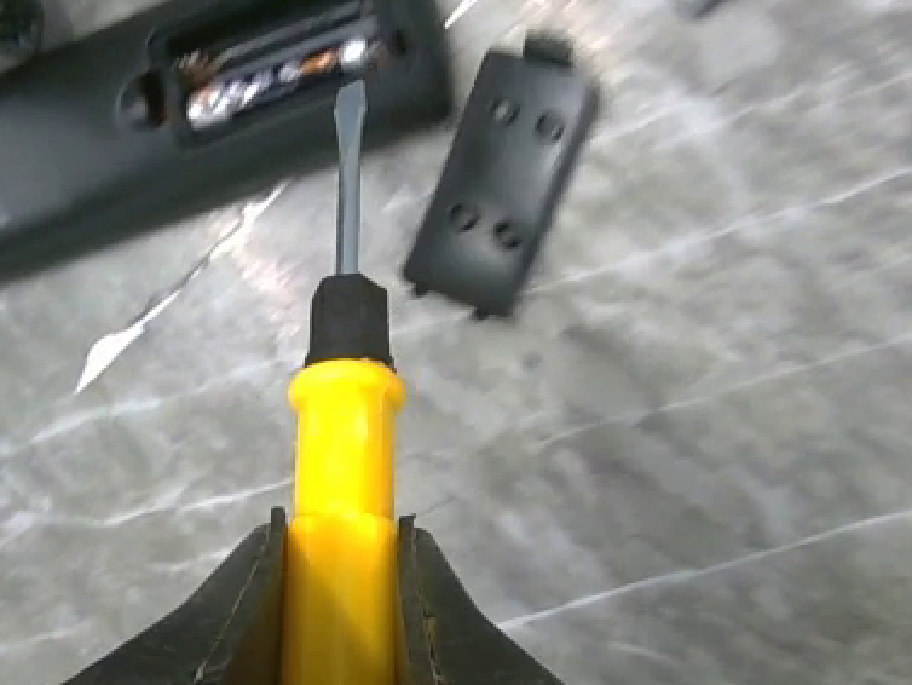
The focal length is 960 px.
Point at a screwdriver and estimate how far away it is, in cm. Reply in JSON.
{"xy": [339, 436], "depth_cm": 14.4}
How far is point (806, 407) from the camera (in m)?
0.215
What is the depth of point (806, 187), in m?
0.207
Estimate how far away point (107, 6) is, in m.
0.233
